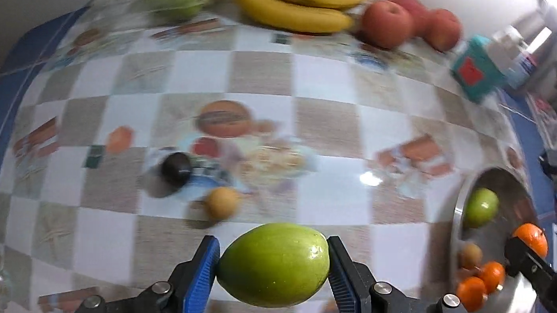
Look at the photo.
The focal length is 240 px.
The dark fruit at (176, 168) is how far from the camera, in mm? approx. 176 mm
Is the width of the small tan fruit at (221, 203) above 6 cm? no
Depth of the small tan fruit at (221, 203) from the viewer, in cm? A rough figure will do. approx. 17 cm
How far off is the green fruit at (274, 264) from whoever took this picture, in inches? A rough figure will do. approx. 3 in
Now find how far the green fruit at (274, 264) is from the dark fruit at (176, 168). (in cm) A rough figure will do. approx. 12 cm
